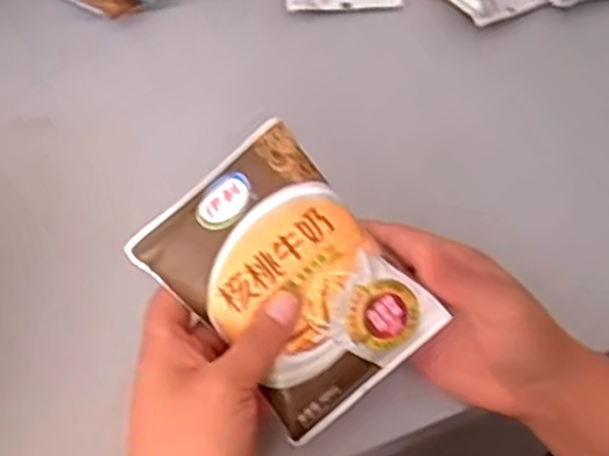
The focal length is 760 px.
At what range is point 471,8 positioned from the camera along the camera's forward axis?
2.033 feet

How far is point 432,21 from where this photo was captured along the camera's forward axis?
664mm

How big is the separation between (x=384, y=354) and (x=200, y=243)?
108 mm

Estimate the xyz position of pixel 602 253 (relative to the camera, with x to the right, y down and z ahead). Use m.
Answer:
(0.321, 0.027, 0.801)

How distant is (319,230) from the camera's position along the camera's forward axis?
1.250ft

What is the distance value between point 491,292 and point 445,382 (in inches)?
2.77

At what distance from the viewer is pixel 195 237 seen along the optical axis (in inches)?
15.01

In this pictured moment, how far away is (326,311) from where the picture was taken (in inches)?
14.80

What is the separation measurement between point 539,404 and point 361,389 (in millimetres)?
91

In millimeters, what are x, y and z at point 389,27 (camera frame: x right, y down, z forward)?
(76, -178, 666)

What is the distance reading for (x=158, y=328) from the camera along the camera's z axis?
36.6 centimetres

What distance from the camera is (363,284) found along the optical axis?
380 mm

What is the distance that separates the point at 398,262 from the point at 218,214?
94 mm

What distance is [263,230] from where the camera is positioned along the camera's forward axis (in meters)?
0.379

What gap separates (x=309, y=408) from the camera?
0.379 metres

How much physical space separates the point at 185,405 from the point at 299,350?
67 mm

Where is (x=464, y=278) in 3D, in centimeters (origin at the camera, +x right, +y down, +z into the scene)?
(7.8, 2.5, 36.5)

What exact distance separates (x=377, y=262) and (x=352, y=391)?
0.216 feet
